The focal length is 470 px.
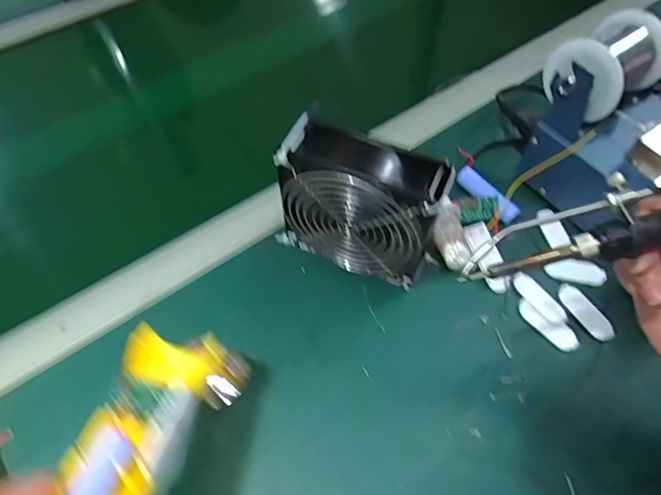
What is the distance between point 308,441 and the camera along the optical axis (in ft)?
1.124

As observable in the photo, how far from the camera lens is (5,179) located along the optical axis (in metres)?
0.796

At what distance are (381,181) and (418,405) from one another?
0.170 meters

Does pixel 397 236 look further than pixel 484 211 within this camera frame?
No

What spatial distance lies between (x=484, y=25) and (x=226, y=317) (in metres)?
1.073

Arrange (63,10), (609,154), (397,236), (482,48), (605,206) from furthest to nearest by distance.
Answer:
(482,48), (63,10), (609,154), (397,236), (605,206)

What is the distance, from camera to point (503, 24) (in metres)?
1.098

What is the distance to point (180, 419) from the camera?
0.265 m

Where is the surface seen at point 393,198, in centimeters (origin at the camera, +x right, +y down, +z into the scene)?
(4.3, -3.4, 32.4)

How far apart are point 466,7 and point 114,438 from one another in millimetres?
1269

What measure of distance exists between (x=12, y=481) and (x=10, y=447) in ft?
0.085

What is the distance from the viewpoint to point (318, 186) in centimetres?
34.7

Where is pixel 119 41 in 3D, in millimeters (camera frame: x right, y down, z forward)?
(-331, -324, 746)

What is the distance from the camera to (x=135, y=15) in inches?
29.01

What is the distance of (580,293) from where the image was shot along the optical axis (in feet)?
1.302

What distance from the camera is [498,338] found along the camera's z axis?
0.383 metres

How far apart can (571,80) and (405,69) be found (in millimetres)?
955

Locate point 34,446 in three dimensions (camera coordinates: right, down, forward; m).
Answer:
(-0.215, 0.144, 0.344)

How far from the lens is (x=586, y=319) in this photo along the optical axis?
38.8cm

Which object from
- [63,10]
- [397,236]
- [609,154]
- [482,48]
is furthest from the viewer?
[482,48]

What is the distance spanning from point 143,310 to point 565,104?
1.277 ft

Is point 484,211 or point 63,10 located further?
point 63,10

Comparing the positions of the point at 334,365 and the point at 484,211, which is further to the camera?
the point at 484,211
